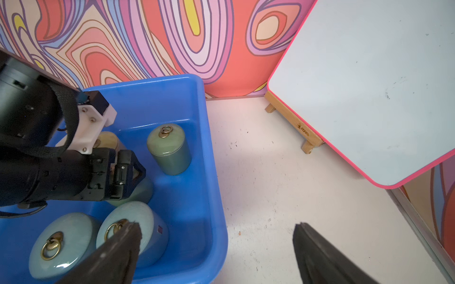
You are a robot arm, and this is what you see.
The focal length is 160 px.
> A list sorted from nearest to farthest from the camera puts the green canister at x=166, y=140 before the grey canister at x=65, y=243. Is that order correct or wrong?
wrong
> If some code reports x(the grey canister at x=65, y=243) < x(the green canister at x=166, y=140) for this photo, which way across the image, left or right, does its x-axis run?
right
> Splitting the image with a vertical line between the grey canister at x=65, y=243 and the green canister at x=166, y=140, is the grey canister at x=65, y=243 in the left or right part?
left
